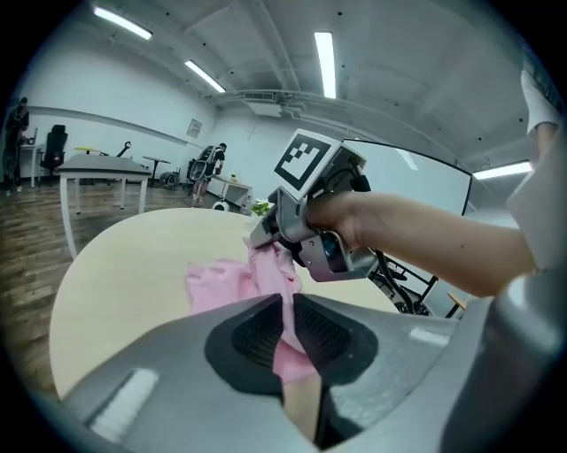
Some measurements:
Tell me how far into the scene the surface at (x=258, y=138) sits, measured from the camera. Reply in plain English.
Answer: In this image, the depth of the surface at (x=258, y=138) is roughly 336.7 cm.
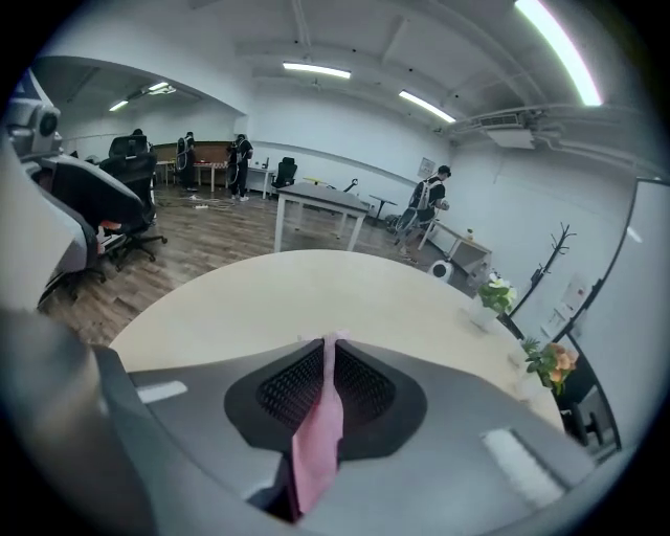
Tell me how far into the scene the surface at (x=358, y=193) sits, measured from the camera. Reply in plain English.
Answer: In this image, the depth of the surface at (x=358, y=193) is roughly 417.1 cm.
